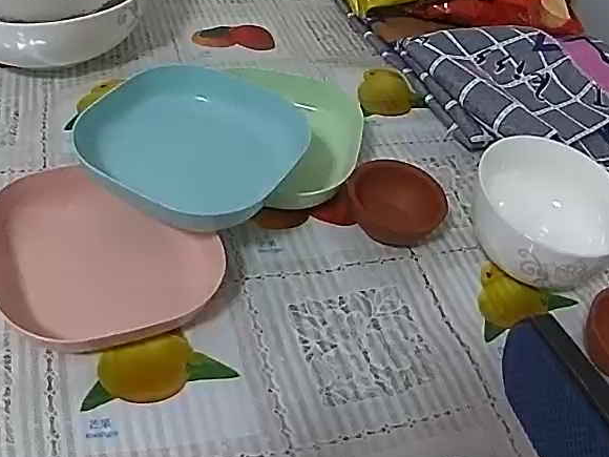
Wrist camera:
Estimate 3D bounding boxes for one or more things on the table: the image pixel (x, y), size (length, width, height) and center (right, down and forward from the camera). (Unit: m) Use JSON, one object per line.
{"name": "small brown bowl", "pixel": [394, 202], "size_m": [0.065, 0.065, 0.029], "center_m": [0.063, -0.011, 0.452]}

